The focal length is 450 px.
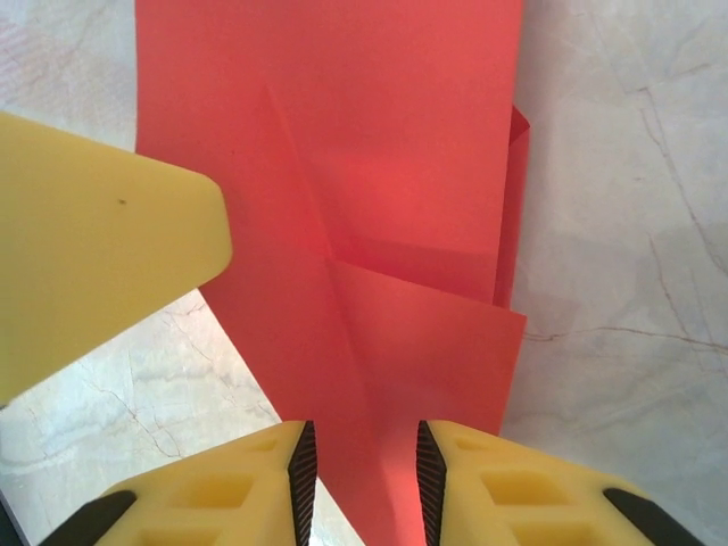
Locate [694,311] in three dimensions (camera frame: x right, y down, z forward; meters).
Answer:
(0.069, 0.007, 0.091)

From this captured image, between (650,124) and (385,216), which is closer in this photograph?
(650,124)

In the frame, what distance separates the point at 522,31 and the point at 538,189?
0.133ft

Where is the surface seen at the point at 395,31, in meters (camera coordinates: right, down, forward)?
(0.010, -0.065, 0.119)

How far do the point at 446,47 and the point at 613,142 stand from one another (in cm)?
4.8

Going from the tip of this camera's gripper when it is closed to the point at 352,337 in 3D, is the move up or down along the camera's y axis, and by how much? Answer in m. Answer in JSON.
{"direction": "up", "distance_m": 0.018}

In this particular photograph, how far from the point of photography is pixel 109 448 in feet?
0.773

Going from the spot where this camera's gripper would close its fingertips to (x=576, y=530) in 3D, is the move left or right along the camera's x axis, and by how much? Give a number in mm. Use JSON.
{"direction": "right", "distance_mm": 26}

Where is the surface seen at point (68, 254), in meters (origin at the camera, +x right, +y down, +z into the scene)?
(-0.033, -0.002, 0.050)

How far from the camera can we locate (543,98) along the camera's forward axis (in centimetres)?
10.8

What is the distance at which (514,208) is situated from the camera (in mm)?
111

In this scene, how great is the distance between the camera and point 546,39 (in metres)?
0.108

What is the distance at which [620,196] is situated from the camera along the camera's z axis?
0.099 m

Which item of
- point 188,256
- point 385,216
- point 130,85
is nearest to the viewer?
point 188,256

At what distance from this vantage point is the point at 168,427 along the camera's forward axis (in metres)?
0.203

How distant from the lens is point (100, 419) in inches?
9.53

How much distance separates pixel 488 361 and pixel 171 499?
0.238ft

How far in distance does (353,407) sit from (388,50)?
0.096 metres

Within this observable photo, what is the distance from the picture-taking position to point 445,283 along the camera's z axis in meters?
0.115

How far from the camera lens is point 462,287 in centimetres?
11.3

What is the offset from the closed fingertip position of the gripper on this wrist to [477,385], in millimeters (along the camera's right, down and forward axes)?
(27, -9, 13)

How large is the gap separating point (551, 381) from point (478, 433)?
0.121 feet

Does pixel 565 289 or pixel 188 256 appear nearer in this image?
pixel 188 256

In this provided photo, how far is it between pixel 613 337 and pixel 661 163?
0.039 m

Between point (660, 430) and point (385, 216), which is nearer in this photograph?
point (660, 430)

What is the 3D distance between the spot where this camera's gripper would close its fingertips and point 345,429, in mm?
29

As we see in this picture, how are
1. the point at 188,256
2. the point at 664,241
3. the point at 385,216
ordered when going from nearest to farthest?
the point at 188,256, the point at 664,241, the point at 385,216
